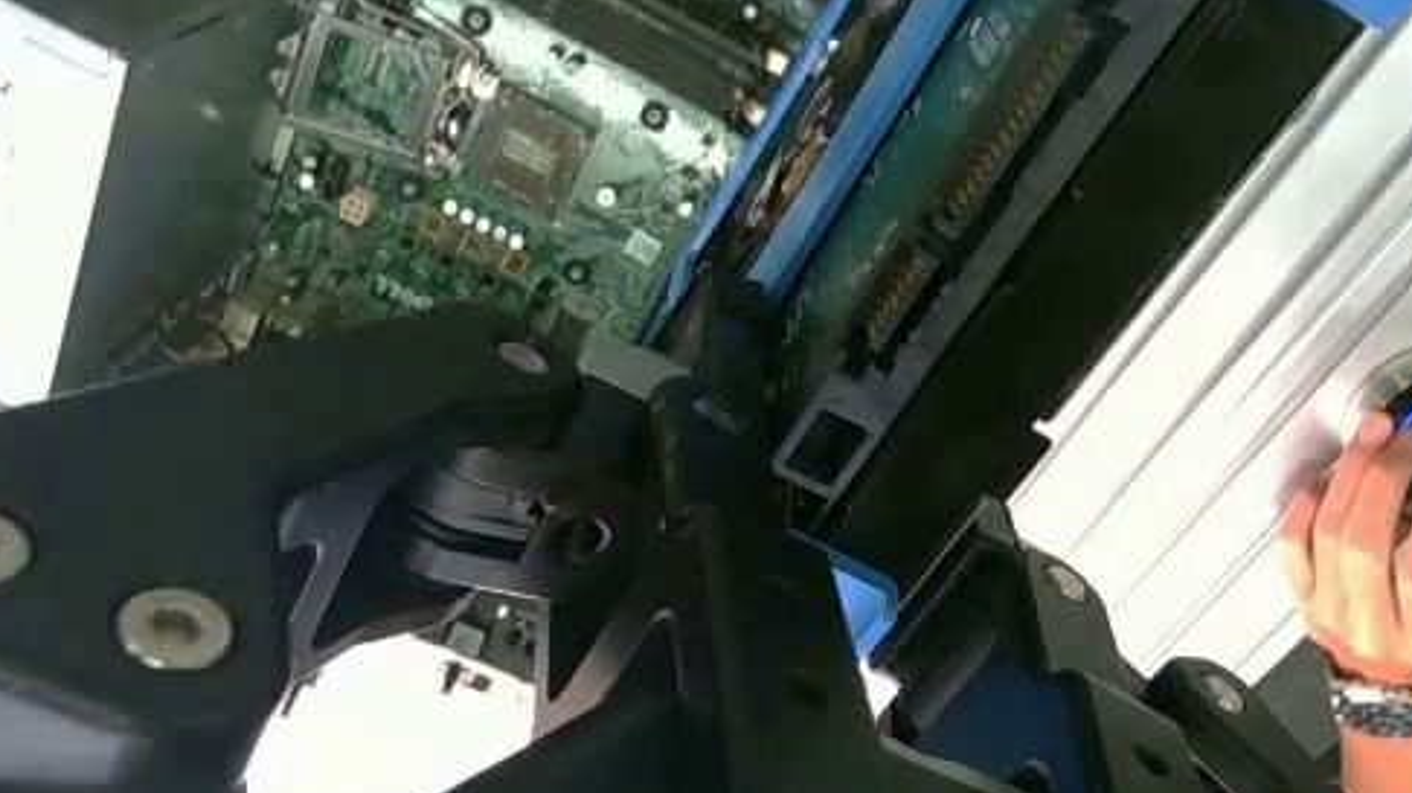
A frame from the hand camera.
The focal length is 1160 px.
**Question:** The processor chip at (530, 152) — how wide is it in reality?
**Answer:** 41 mm

**Question:** In this picture, how far from the camera is the processor chip at (530, 152)?
**Answer:** 460 mm

